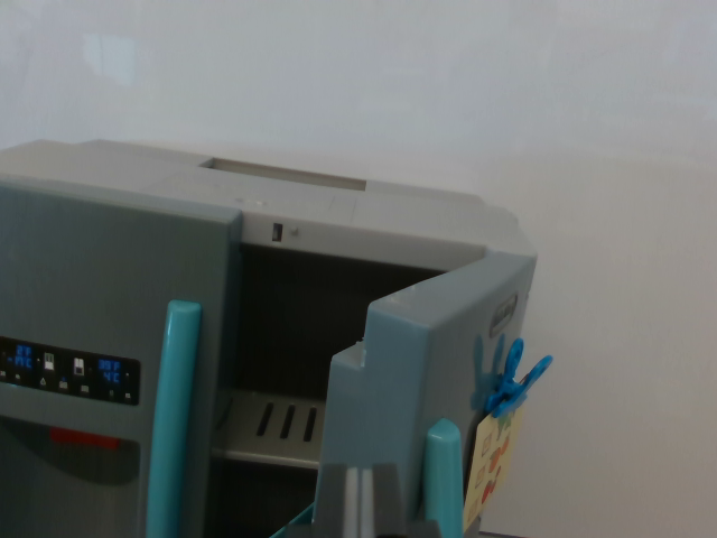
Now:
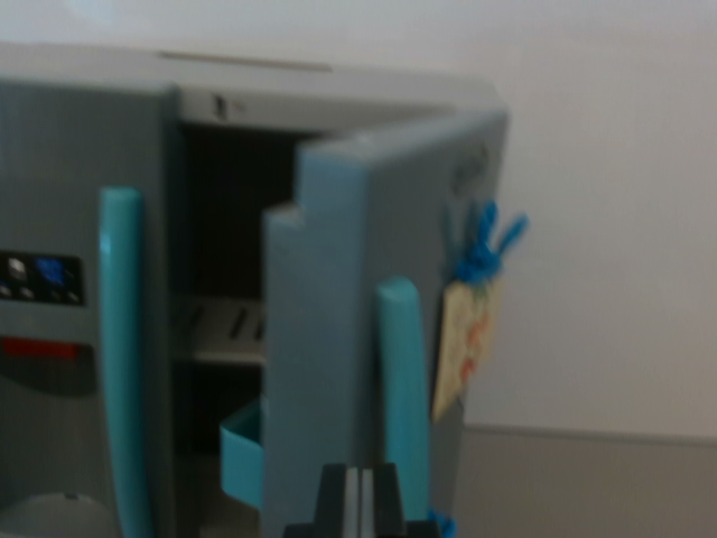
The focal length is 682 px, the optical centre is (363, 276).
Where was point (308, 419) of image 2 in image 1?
out of view
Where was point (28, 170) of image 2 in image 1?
[102, 281]
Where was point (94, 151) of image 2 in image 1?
[165, 268]
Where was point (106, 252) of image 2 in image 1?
[167, 359]
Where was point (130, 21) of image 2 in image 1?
[187, 128]
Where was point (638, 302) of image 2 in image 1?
[643, 419]
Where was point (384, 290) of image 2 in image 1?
[433, 434]
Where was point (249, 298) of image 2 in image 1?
[277, 394]
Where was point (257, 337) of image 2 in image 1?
[282, 438]
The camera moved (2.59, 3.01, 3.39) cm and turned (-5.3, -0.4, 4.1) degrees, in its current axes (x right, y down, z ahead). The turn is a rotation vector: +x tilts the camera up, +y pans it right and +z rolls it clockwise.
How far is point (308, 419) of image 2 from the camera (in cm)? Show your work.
In image 1: out of view, so can't triangulate
Depth ≈ 27.5 cm
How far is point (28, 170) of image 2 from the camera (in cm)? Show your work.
In image 1: (102, 281)
Lens distortion: small
With the camera's turn undone = (102, 281) rotated by (5.3, 0.4, -4.1) degrees = (106, 236)
Parallax in x = 106 - 28 = 78 px
Pixels from centre = 106 - 363 = -257 px
Depth = (focal length × move right - pixels from centre × move ahead) / parallax = (682 × 2.59 - (-257) × 3.39) / 78 = (1766.38 - (-871.23)) / 78 = 2637.61 / 78 = 33.8 cm
